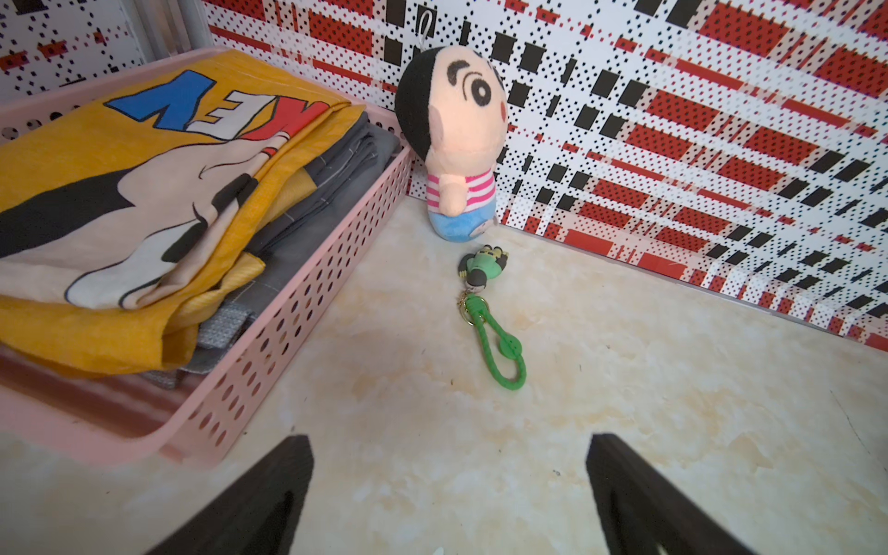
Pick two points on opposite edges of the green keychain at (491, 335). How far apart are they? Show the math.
Physical size ≈ 13.1 cm
Edges: (478, 251), (499, 384)
Apparent size = √((499 - 478)² + (384 - 251)²) = 135 px
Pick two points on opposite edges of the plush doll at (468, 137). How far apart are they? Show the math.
Physical size ≈ 8.7 cm
Edges: (418, 154), (507, 126)
Apparent size = √((507 - 418)² + (154 - 126)²) = 93 px
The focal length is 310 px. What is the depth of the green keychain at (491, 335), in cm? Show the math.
Depth = focal length · physical size / apparent size = 310 · 13.1 / 135 = 30.1 cm
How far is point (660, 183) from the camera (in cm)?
38.9
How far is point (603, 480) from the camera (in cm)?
8.8
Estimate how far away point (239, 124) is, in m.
0.26
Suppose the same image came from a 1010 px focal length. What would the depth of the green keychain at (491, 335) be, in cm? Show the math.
Depth = focal length · physical size / apparent size = 1010 · 13.1 / 135 = 98.0 cm
